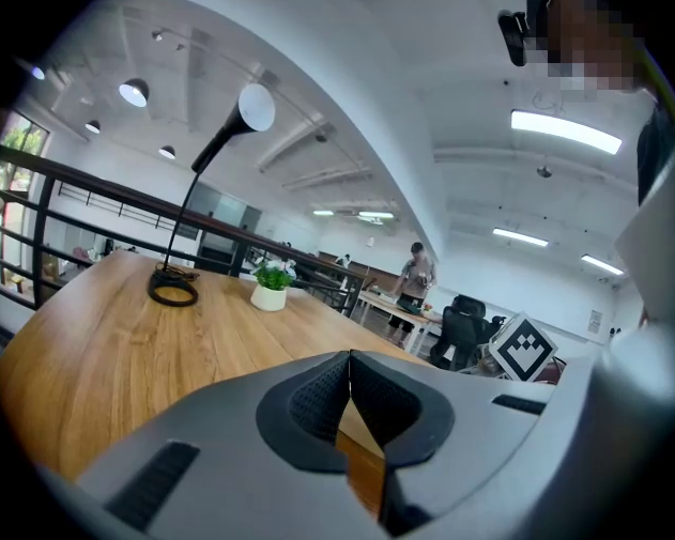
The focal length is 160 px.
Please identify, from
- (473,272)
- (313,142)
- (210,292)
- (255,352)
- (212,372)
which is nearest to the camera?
(212,372)

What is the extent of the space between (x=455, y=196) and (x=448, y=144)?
141.0 centimetres

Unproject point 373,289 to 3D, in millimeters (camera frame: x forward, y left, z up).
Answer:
(4833, -1104, -587)

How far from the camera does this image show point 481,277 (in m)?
3.51

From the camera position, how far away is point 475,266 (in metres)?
3.66

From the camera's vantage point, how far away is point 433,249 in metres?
3.44

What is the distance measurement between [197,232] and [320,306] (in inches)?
184.96

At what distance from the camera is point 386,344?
0.62m

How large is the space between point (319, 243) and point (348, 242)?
134.7cm

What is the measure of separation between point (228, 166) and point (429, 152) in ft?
19.31

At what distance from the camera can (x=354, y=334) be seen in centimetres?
63.1

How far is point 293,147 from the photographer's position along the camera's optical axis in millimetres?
3655

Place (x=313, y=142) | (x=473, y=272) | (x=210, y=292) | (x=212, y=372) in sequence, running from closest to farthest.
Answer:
(x=212, y=372), (x=210, y=292), (x=313, y=142), (x=473, y=272)

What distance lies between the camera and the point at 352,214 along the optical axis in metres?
5.24

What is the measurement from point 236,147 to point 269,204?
2360mm

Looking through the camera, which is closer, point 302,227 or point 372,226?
point 372,226

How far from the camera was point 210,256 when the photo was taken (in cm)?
426.2

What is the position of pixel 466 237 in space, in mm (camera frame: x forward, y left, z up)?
(3924, -3764, 950)

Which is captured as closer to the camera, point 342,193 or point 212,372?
point 212,372

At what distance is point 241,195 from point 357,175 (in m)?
4.13

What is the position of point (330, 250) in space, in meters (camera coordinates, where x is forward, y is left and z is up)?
(6.198, 0.288, 0.741)

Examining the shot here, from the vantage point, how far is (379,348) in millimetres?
561

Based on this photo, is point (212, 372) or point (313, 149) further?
point (313, 149)
